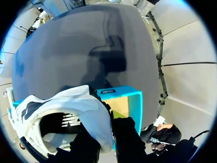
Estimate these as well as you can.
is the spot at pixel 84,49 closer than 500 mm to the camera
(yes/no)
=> yes
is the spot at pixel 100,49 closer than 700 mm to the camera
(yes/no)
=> yes
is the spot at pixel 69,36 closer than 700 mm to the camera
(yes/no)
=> yes
